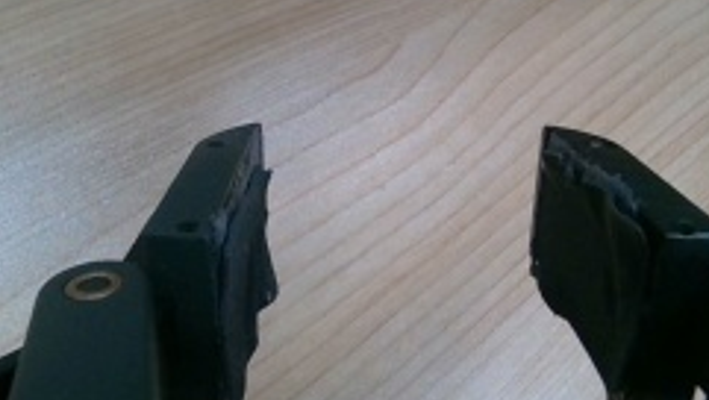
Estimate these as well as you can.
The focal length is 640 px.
Prompt: I'm trying to tell which is farther from the camera, the spot at 7,236 or the spot at 642,216.
[A] the spot at 642,216
[B] the spot at 7,236
Response: [B] the spot at 7,236

Prompt: Work out how far the spot at 407,104 is from the camera's viewpoint.
[A] 1.0 inches
[B] 1.9 inches
[C] 6.8 inches
[D] 3.6 inches
Response: [C] 6.8 inches

Prompt: Along the viewing direction, how far away is the spot at 175,101?
[A] 5.8 inches
[B] 12.4 inches
Response: [A] 5.8 inches

